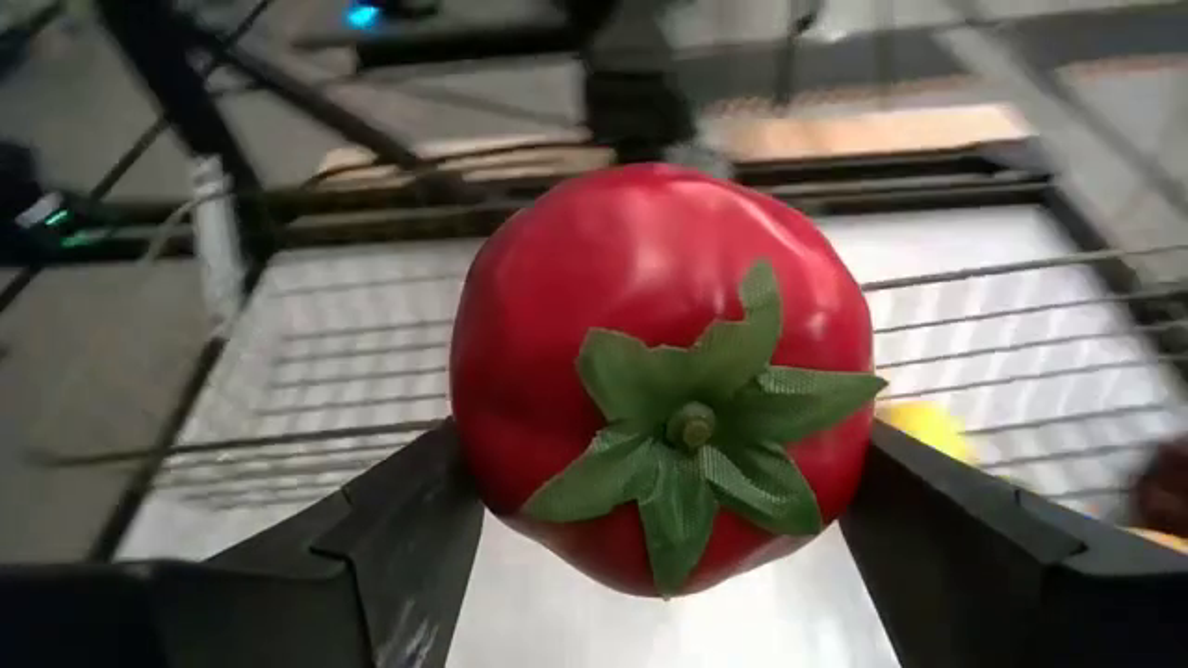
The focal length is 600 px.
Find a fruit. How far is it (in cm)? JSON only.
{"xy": [665, 386], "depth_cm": 7.9}
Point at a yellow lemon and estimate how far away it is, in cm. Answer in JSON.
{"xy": [917, 418], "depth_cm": 36.0}
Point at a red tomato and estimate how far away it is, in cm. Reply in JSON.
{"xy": [624, 256], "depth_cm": 8.0}
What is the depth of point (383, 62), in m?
0.787
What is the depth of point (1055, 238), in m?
0.540
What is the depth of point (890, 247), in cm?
55.2
